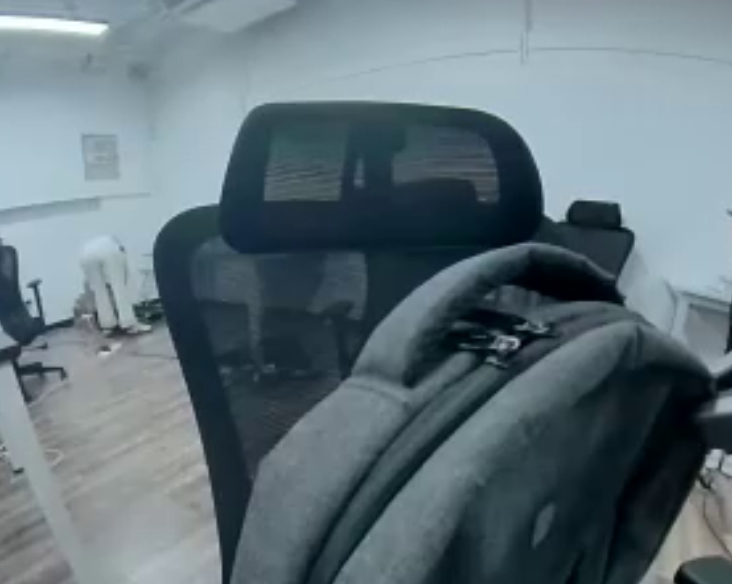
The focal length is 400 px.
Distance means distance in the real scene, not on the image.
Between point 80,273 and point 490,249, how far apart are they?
5237 mm

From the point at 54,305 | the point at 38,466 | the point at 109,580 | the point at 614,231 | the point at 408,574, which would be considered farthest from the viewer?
the point at 54,305

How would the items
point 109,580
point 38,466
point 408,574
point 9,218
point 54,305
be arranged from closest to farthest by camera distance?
1. point 408,574
2. point 38,466
3. point 109,580
4. point 9,218
5. point 54,305

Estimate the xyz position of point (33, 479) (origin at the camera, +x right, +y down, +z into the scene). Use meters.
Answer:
(-0.716, 0.345, 0.621)

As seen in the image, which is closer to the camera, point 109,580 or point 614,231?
point 109,580

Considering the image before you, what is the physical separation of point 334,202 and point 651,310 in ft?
8.450

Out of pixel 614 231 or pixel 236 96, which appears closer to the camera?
pixel 614 231

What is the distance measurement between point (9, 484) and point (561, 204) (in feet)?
11.217

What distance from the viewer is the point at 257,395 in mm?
419

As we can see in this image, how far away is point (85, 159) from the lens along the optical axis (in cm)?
427.8

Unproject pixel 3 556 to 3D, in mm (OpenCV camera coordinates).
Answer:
(-1267, 796, 848)

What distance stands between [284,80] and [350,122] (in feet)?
12.262

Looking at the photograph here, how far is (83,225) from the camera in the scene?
4.323 metres

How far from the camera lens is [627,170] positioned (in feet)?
7.678

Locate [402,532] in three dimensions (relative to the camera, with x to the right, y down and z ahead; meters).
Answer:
(0.011, 0.062, 0.091)

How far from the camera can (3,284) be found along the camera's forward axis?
2050 mm

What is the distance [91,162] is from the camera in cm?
434.2

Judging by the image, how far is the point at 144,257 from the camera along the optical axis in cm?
500.6

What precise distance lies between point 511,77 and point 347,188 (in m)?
2.775

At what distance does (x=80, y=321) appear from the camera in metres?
4.086

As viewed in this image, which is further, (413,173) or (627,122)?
(627,122)

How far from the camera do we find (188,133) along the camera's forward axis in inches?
177.15

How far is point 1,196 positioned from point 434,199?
16.493ft
